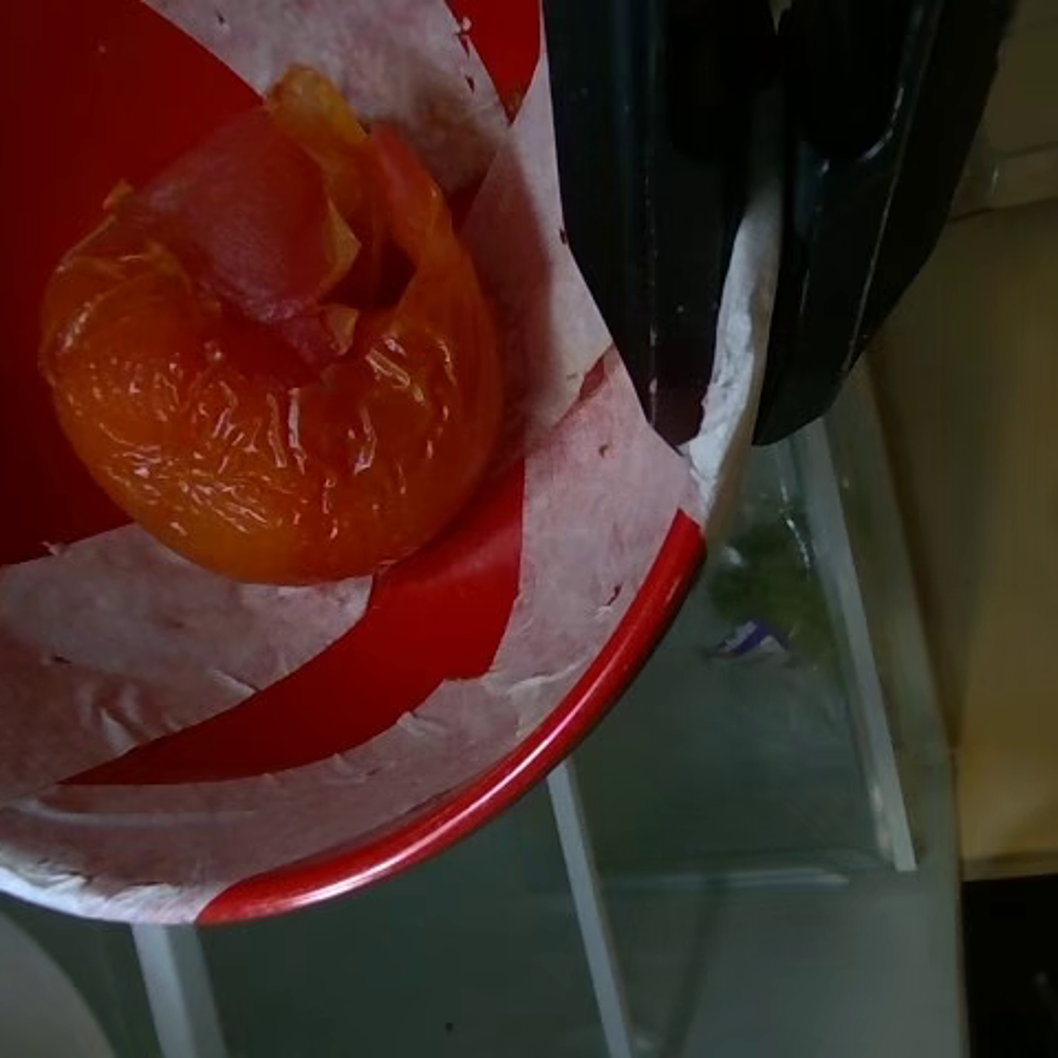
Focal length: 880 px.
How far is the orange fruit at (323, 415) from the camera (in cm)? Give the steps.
Actual span ≈ 6.6 cm
Edge pixels: (157, 177), (415, 547)
Span in pixels = √((415 - 157)² + (547 - 177)²) = 451 px
Distance = focal length · actual span / span in pixels = 880 · 6.6 / 451 = 12.9 cm
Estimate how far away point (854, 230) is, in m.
0.067
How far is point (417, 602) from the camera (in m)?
0.146
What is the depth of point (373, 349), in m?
0.123
